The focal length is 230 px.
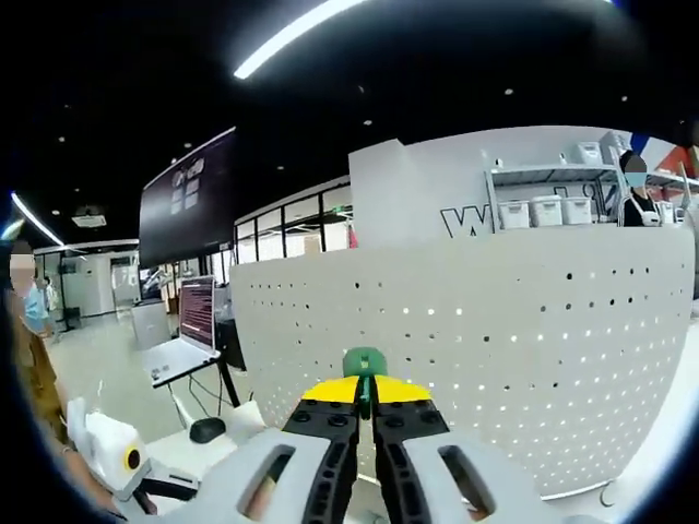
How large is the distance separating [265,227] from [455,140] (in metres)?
3.909

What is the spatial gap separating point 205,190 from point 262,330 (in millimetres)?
449

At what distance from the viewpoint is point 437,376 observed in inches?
7.98

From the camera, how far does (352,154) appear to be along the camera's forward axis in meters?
2.932

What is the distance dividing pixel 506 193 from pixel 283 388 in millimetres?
2607

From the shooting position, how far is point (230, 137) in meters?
0.492

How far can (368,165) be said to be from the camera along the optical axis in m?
2.832

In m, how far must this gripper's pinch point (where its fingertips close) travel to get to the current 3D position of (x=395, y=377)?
0.119

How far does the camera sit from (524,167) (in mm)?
1584

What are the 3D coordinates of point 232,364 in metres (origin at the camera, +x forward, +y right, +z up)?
(2.256, -1.553, -1.137)

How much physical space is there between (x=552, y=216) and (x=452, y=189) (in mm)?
1240

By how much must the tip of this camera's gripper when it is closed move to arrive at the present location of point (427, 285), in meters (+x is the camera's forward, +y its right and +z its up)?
(0.076, 0.047, 0.040)

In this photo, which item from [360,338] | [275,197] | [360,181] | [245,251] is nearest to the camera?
[360,338]

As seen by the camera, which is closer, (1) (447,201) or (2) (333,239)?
(1) (447,201)

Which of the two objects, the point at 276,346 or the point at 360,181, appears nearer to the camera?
the point at 276,346

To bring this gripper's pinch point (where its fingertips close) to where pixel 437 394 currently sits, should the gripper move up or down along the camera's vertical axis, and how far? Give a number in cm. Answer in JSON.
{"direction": "down", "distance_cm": 7.4}

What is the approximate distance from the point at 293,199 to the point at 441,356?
178.82 inches

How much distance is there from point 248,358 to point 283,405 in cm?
11.4

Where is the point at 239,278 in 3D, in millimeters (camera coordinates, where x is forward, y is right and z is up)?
(370, -219, -19)

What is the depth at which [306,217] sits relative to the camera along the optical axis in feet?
13.191

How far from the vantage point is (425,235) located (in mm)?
2604

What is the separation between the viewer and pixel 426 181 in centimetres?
256.0

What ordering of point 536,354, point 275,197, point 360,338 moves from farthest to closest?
point 275,197 > point 360,338 > point 536,354

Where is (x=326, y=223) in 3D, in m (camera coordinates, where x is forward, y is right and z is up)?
(3.848, -0.627, 0.768)

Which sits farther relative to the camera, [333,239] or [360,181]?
[333,239]

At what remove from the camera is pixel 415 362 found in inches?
8.44

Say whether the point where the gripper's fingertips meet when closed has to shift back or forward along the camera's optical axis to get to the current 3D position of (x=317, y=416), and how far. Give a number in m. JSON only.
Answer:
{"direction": "back", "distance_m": 0.058}
